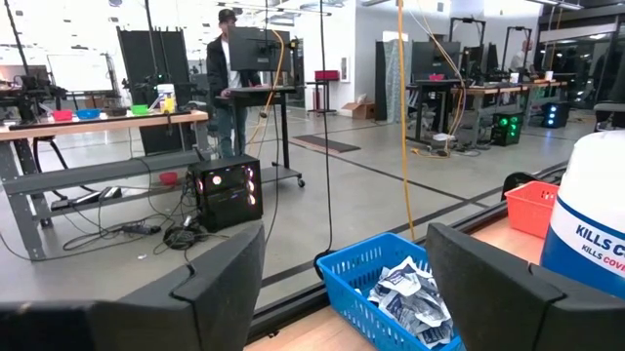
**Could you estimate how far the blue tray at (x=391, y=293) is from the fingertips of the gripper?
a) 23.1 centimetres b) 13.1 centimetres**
a) 23.1 centimetres

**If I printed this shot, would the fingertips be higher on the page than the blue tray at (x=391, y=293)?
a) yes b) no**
a) yes

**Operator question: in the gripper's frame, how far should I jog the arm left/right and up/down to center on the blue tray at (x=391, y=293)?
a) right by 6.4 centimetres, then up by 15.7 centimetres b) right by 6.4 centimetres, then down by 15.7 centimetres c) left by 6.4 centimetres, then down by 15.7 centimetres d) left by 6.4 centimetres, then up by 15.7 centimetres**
b) right by 6.4 centimetres, then down by 15.7 centimetres

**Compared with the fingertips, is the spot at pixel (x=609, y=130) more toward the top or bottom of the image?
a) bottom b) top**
b) top

